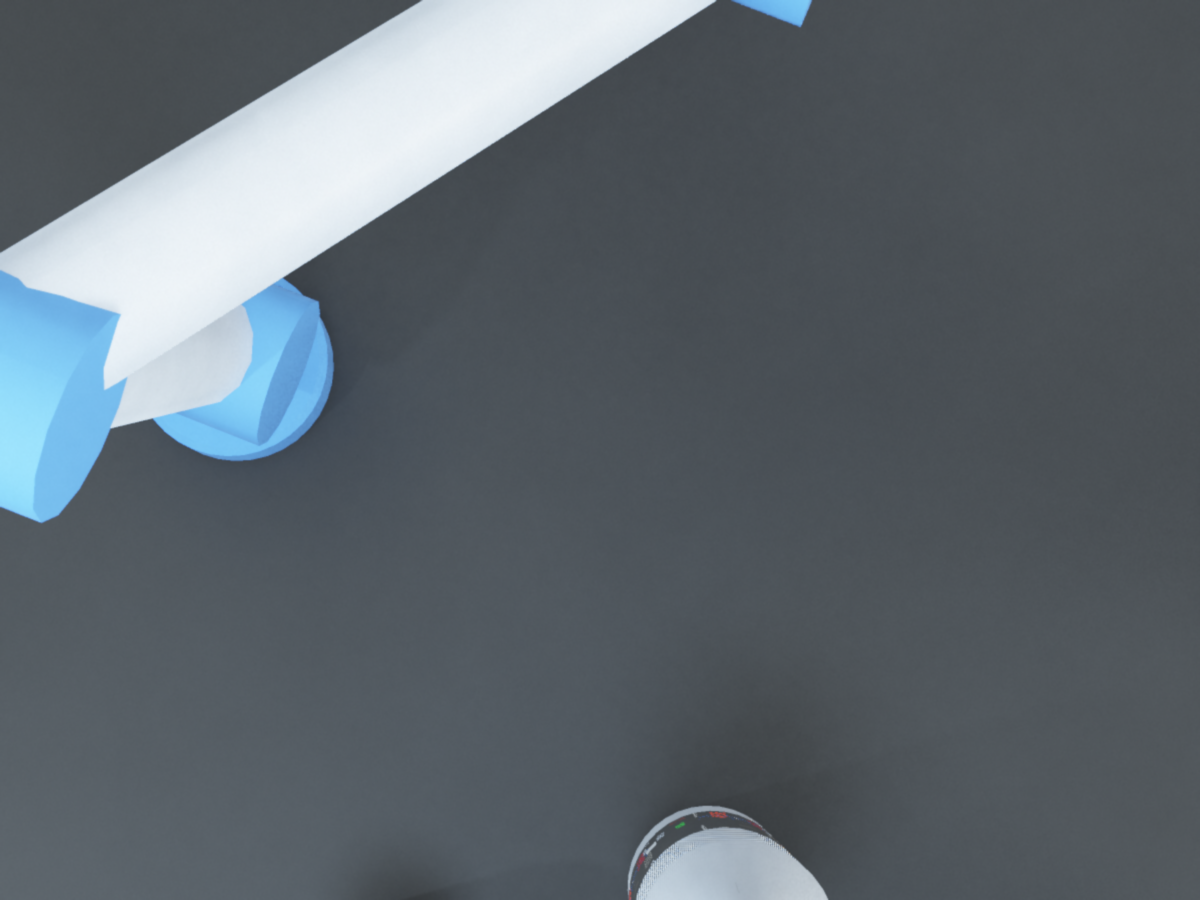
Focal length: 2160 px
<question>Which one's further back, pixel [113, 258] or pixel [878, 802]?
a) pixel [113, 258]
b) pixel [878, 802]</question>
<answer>b)</answer>
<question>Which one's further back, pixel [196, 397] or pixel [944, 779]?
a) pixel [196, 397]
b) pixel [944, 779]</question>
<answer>b)</answer>
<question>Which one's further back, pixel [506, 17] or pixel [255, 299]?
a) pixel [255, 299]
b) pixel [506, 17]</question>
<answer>a)</answer>
